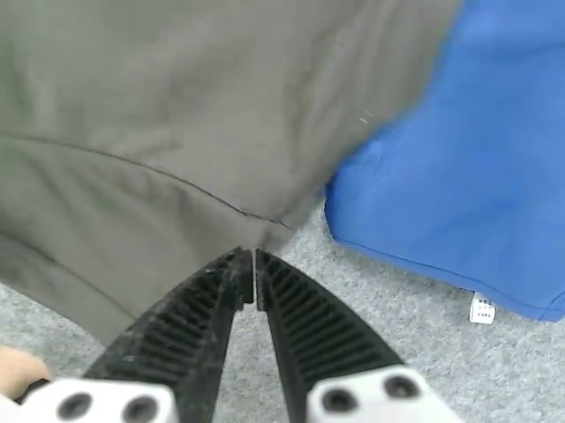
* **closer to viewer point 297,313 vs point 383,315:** Point 297,313.
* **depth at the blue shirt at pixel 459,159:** 18.0 centimetres.
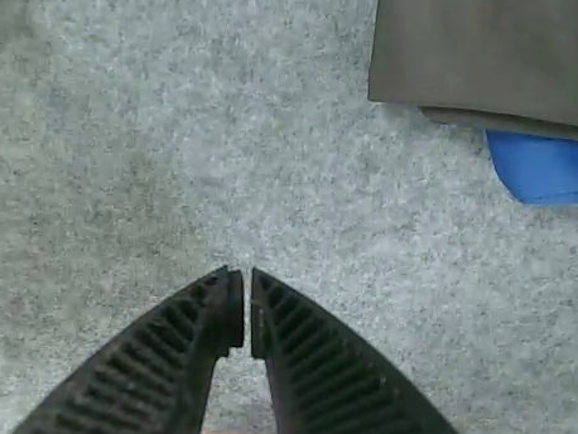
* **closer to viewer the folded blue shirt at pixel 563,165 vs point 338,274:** The folded blue shirt at pixel 563,165.
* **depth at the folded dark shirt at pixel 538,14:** 15.9 centimetres.
